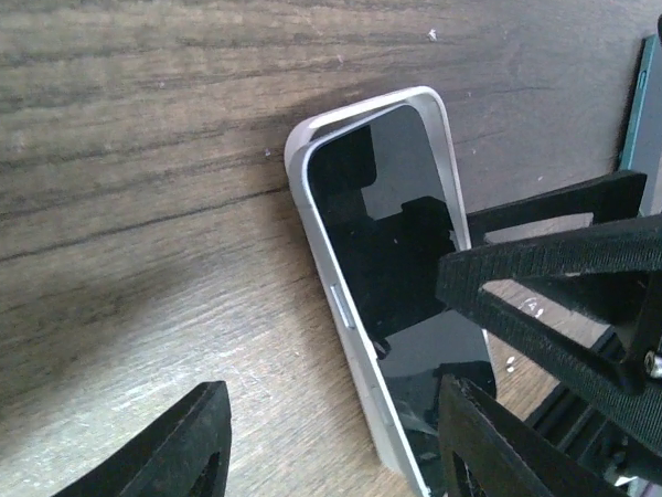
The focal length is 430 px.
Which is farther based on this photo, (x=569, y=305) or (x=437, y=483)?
(x=569, y=305)

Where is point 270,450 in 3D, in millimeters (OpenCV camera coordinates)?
(-21, 70, 149)

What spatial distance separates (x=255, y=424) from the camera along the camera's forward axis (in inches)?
5.67

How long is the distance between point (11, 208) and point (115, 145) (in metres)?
0.028

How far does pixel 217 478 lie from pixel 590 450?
1.079 ft

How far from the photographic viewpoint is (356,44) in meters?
0.161

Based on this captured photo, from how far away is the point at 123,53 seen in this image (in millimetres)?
111

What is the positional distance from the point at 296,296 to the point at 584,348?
0.093 meters

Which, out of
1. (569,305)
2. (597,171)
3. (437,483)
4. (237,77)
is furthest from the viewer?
(597,171)

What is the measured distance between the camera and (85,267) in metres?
0.109

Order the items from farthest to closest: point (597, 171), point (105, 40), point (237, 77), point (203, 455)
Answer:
point (597, 171) → point (237, 77) → point (105, 40) → point (203, 455)

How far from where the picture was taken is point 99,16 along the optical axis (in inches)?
4.22

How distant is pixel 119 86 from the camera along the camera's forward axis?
0.111 m

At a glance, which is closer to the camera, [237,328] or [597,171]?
[237,328]

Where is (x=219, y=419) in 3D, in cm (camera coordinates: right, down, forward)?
(-2.2, 3.4, 8.5)

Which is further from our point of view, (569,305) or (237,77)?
(569,305)

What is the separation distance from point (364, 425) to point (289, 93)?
0.433 ft

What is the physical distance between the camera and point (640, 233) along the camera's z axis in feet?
0.357

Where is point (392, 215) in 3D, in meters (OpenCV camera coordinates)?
(0.022, -0.012, 0.154)

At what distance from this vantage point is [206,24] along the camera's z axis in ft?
0.409

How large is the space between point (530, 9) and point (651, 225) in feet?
0.608

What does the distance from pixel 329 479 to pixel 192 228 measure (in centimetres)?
11.1

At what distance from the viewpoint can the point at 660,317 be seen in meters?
0.114
